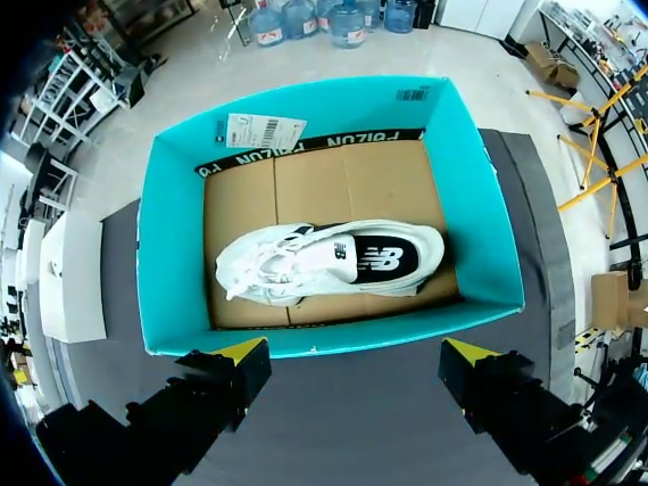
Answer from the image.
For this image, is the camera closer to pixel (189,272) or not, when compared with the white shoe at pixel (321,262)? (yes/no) No
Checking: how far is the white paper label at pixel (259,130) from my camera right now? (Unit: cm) ~30.4 centimetres
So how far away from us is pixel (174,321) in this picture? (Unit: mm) ~262 millimetres
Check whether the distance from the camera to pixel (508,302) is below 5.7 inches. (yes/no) No
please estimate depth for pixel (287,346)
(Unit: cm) ~19.7 centimetres
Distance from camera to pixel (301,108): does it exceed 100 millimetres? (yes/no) Yes
